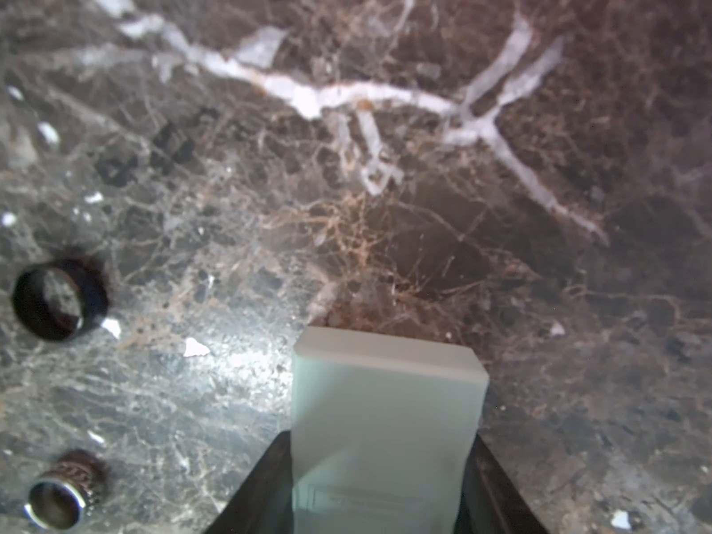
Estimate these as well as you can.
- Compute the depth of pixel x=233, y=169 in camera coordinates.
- Maybe 8.8 cm.
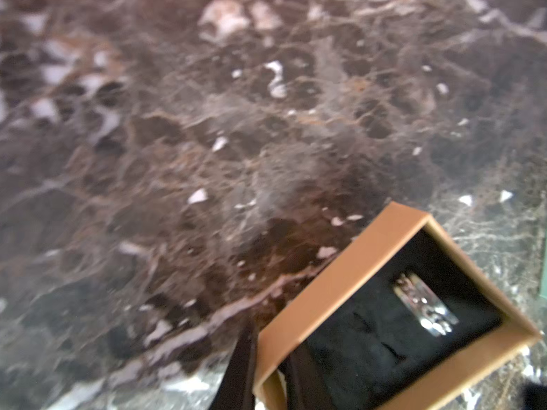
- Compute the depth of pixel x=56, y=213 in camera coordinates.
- Maybe 7.7 cm.
